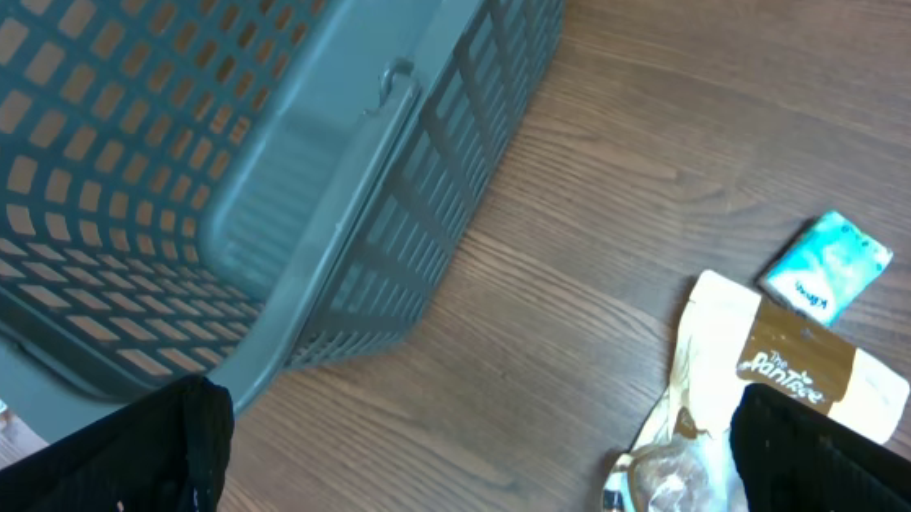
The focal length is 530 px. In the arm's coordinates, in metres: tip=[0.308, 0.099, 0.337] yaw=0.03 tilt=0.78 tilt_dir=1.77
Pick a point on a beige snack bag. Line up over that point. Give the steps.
Beige snack bag: pixel (747, 343)
Where the gripper would land: (546, 393)
Gap right in the image ≈ 0.139 m
Gap up in the image ≈ 0.034 m
Image right, in the arm's axes = (cos(yaw), sin(yaw)) = (cos(0.03), sin(0.03)) = (1.000, 0.030)
Image up, in the arm's axes = (-sin(yaw), cos(yaw)) = (-0.030, 1.000)
Move = gap right × image right + gap up × image up = 0.139 × (1.000, 0.030) + 0.034 × (-0.030, 1.000) = (0.138, 0.038) m
New position = tip + move = (0.308, 0.099) + (0.138, 0.038) = (0.446, 0.137) m
Distance to move = √(0.138² + 0.038²) = 0.143 m
Lined up already (within 0.02 m)? 0.143 ≥ 0.02, so no
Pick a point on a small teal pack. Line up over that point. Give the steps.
Small teal pack: pixel (835, 260)
Where the gripper would land: (546, 393)
Gap right in the image ≈ 0.210 m
Gap up in the image ≈ 0.092 m
Image right, in the arm's axes = (cos(yaw), sin(yaw)) = (cos(0.03), sin(0.03)) = (1.000, 0.030)
Image up, in the arm's axes = (-sin(yaw), cos(yaw)) = (-0.030, 1.000)
Move = gap right × image right + gap up × image up = 0.210 × (1.000, 0.030) + 0.092 × (-0.030, 1.000) = (0.207, 0.098) m
New position = tip + move = (0.308, 0.099) + (0.207, 0.098) = (0.515, 0.197) m
Distance to move = √(0.207² + 0.098²) = 0.229 m
Lined up already (within 0.02 m)? 0.229 ≥ 0.02, so no
